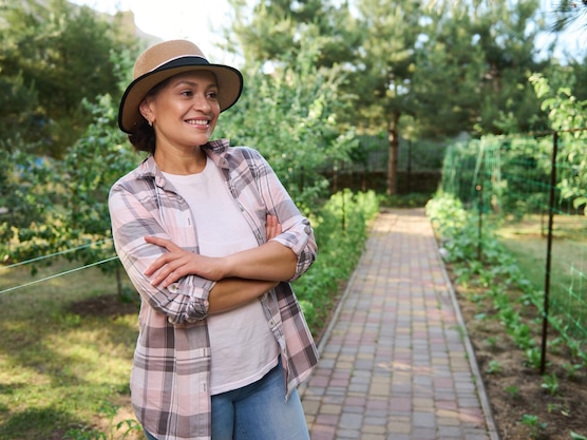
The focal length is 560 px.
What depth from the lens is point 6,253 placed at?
5364 millimetres

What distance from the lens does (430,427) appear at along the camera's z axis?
3.20 metres

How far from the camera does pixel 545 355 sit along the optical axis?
396 centimetres

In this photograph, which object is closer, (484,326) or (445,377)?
(445,377)

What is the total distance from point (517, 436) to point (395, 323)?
2.20m

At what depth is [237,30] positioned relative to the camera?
618 inches

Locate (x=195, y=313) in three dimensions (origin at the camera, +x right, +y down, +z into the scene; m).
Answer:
(-0.25, 0.24, 1.44)

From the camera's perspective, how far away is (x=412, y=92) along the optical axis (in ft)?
57.4

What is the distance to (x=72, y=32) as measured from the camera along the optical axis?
14.9 metres

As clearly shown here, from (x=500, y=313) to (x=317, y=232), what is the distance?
3.06 meters

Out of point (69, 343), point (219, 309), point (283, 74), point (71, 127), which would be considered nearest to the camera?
point (219, 309)

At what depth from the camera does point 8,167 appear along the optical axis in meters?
6.09

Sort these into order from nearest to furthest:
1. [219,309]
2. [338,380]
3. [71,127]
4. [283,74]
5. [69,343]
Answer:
[219,309] → [338,380] → [69,343] → [283,74] → [71,127]

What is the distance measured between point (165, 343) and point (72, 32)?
50.6 ft

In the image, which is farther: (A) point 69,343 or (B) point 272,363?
(A) point 69,343

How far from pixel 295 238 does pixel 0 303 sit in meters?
5.41

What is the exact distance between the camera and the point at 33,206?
5805mm

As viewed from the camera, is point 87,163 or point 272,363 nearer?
point 272,363

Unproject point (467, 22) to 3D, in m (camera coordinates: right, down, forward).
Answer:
(5.33, -6.05, 17.00)

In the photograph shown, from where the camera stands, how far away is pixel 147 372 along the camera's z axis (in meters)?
1.52

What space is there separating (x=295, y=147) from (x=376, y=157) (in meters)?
15.3

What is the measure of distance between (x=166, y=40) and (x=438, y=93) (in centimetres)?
1625

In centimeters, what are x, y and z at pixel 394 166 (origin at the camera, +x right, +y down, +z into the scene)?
(348, -186, 1918)
